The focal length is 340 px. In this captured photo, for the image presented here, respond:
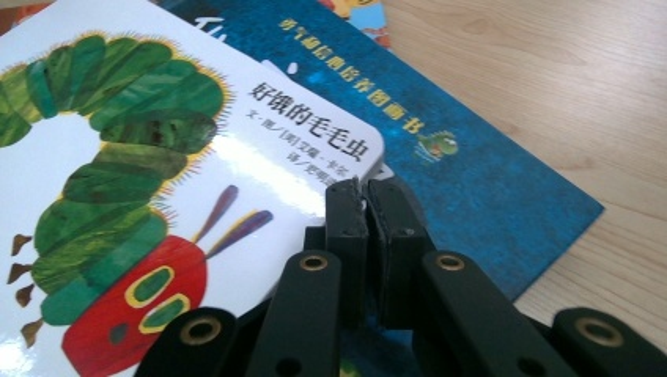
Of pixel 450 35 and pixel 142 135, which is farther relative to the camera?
pixel 450 35

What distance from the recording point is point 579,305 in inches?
4.85

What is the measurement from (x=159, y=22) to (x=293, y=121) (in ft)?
0.32

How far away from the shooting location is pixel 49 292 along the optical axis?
0.10 meters

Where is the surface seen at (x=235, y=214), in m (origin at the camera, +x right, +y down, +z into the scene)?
(-0.029, 0.008, 0.100)

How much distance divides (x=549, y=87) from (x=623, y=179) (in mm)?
56

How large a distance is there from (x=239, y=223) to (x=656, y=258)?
0.497 feet

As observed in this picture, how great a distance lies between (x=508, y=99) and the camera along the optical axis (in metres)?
0.17

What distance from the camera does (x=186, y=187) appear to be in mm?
115

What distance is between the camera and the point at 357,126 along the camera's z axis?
0.11 m

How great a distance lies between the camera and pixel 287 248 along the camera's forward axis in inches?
3.50

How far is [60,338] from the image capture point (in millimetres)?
96

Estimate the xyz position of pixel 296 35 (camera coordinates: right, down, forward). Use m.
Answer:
(-0.017, -0.073, 0.162)

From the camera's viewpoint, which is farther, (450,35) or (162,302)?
(450,35)

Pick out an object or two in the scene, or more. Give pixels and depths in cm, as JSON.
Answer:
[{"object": "blue book", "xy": [472, 172], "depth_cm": 12.0}, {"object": "caterpillar book", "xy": [158, 181], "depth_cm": 11.7}]

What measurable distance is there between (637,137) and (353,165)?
0.14m

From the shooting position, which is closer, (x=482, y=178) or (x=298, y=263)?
(x=298, y=263)

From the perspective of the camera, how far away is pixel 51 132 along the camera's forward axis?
0.424 ft
